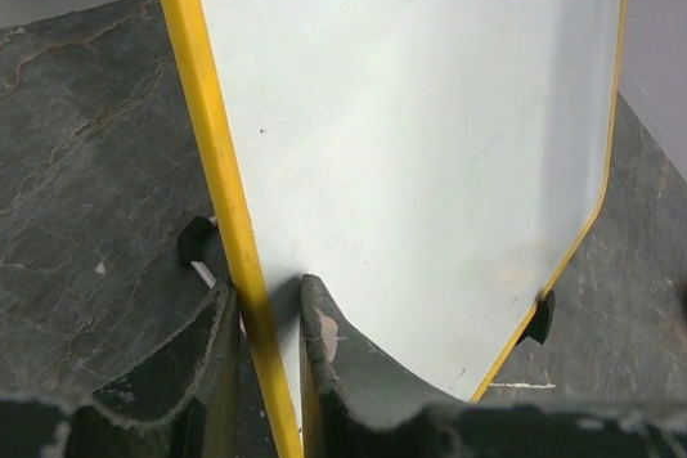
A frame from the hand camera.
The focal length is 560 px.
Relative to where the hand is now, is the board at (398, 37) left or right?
Right
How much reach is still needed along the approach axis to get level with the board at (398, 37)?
Approximately 6.5 cm
